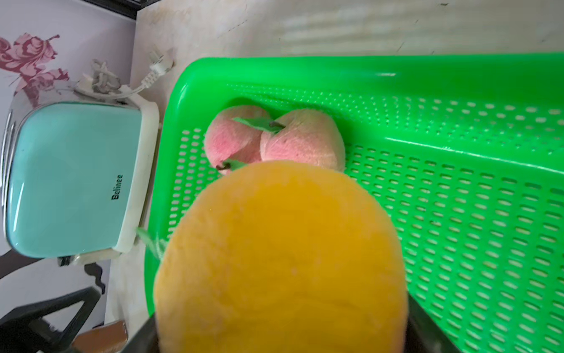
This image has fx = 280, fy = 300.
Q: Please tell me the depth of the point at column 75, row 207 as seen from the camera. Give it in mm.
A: ~468 millimeters
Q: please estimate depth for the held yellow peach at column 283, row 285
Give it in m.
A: ~0.070 meters
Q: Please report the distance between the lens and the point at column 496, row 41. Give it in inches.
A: ~7.3 inches
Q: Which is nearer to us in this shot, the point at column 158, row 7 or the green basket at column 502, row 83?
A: the green basket at column 502, row 83
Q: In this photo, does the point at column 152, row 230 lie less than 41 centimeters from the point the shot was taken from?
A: yes
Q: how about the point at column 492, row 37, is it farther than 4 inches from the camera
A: yes
